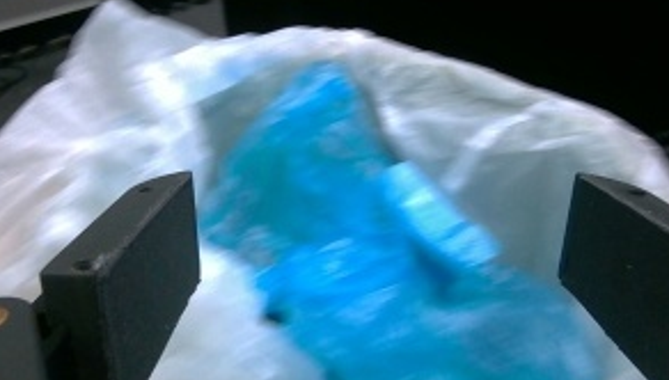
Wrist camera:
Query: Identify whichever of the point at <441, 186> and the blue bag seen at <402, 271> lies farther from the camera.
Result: Farther: the point at <441, 186>
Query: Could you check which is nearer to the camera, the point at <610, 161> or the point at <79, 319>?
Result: The point at <79, 319> is in front.
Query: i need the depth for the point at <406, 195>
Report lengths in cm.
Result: 20.5 cm, roughly.
